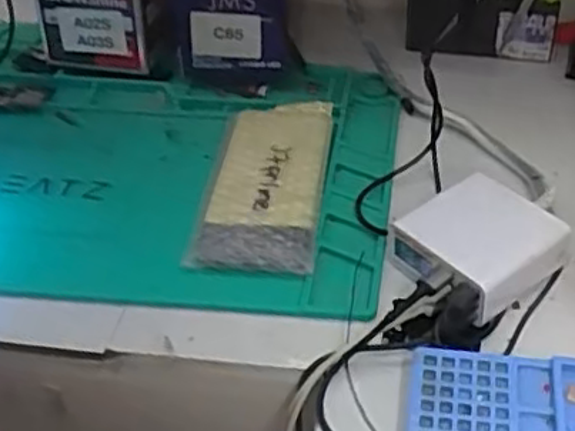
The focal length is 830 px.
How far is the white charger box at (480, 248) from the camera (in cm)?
56.6
